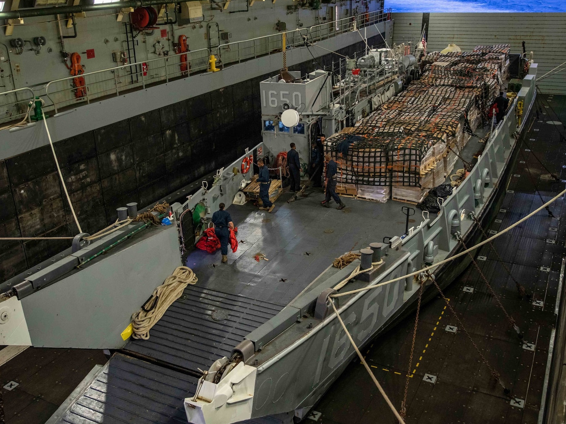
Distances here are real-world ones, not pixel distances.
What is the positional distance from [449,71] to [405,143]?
259 inches

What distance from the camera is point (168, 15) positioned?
13513 mm

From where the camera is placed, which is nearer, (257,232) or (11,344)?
(11,344)

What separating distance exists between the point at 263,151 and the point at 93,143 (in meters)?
3.26

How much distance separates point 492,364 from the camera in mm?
7260

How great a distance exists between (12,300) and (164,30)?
32.6 feet

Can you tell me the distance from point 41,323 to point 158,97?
7.60m

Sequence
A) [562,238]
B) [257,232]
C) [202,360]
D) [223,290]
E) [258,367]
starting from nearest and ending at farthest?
[258,367]
[202,360]
[223,290]
[257,232]
[562,238]

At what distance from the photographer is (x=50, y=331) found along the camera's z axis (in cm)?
550

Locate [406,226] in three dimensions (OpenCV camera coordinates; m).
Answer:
(1.79, 0.21, 8.09)

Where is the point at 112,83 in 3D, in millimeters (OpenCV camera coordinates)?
(-3751, -2826, 12211)

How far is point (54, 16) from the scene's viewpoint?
34.3 feet

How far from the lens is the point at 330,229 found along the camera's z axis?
8.68 m

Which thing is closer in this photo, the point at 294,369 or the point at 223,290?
the point at 294,369

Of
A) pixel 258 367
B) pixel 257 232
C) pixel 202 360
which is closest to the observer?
pixel 258 367

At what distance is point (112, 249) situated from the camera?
254 inches

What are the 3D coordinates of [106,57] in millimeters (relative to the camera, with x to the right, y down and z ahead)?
(-3796, -3334, 11941)

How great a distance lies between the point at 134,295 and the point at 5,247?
3.76m

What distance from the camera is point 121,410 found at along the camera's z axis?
5741mm

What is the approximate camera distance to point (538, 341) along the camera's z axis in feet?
25.3

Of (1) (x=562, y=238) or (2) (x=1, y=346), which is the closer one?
(2) (x=1, y=346)

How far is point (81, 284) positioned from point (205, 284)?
193 cm

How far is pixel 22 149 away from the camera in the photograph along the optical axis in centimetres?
906
